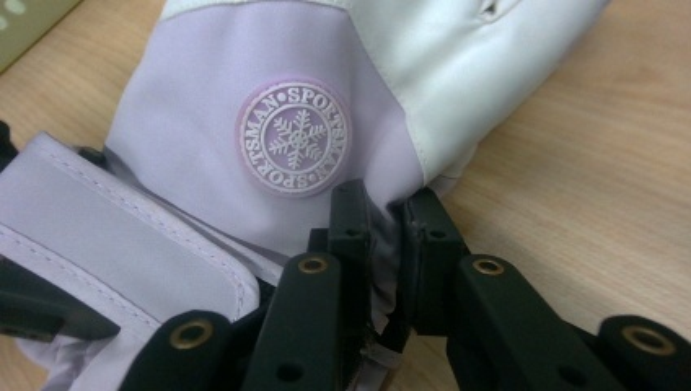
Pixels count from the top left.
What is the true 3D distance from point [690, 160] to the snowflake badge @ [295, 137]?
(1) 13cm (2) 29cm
(1)
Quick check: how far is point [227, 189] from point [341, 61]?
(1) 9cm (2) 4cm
(2)
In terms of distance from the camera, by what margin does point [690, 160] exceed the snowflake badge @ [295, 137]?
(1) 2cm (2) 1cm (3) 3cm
(3)
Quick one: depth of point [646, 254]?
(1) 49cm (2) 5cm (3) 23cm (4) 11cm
(4)
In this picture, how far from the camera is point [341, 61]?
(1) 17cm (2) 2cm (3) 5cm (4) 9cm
(4)
